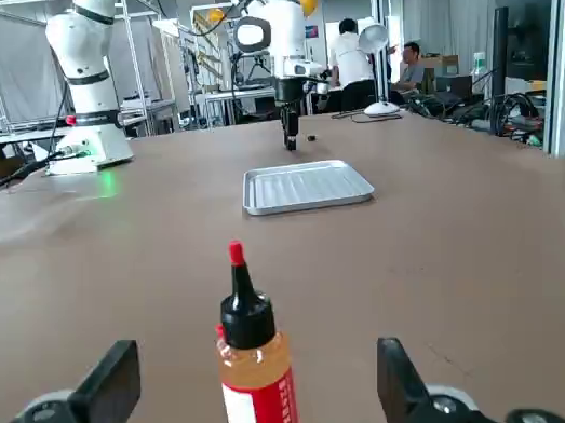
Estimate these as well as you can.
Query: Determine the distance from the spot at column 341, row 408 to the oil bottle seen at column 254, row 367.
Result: 10.3 cm
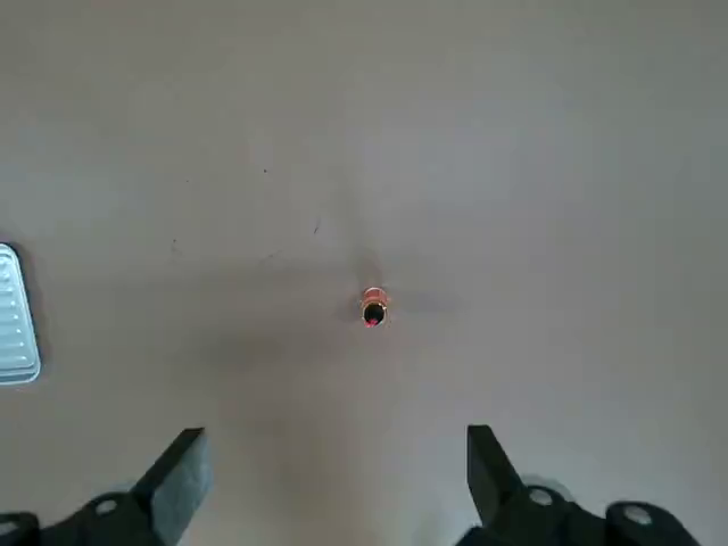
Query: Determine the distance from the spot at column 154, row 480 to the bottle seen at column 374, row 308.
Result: 43.3 cm
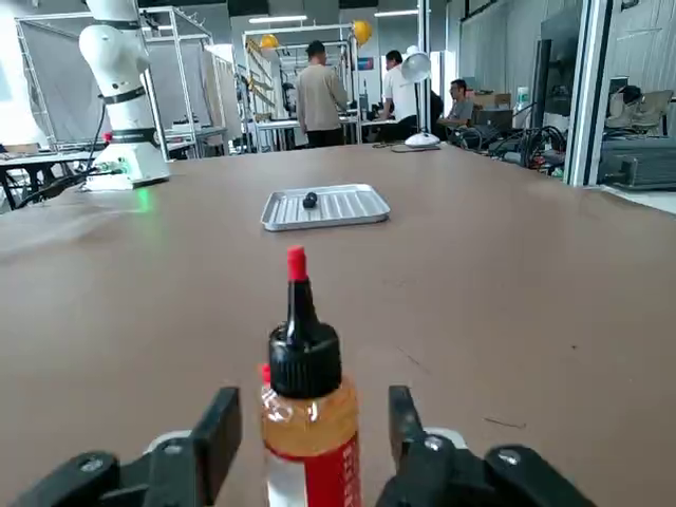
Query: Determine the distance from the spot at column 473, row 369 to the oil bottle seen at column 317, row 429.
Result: 17.8 cm
